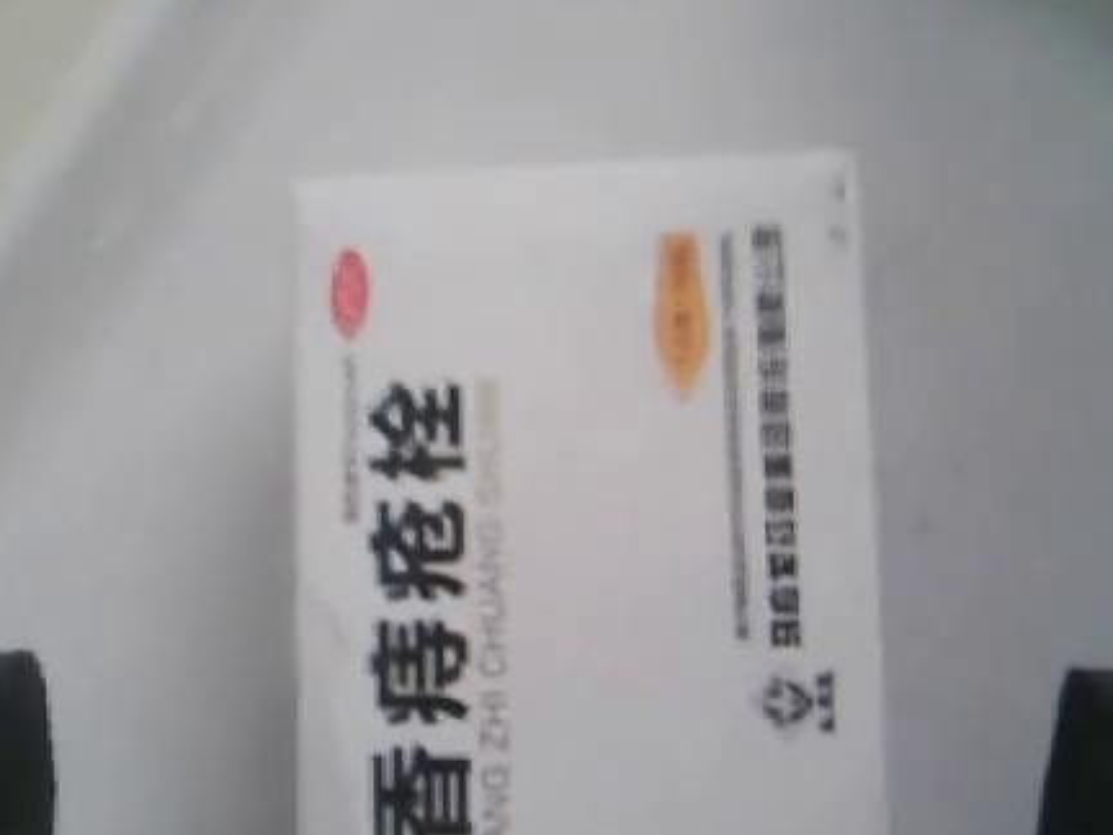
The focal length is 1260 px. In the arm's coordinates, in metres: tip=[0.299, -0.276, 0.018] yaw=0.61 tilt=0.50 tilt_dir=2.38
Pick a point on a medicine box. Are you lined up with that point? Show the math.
Medicine box: pixel (596, 601)
Spot straight below the gripper: (569, 752)
Gap right in the image ≈ 0.003 m
Gap up in the image ≈ 0.014 m
Image right, in the arm's axes = (cos(yaw), sin(yaw)) = (cos(0.61), sin(0.61)) = (0.820, 0.573)
Image up, in the arm's axes = (-sin(yaw), cos(yaw)) = (-0.573, 0.820)
Move = gap right · image right + gap up · image up = 0.003 · (0.820, 0.573) + 0.014 · (-0.573, 0.820) = (-0.006, 0.013) m
Target = tip + move = (0.299, -0.276) + (-0.006, 0.013) = (0.293, -0.263) m
Distance to move = √((-0.006)² + 0.013²) = 0.014 m
Lined up (within 0.02 m)? 0.014 < 0.02, so yes
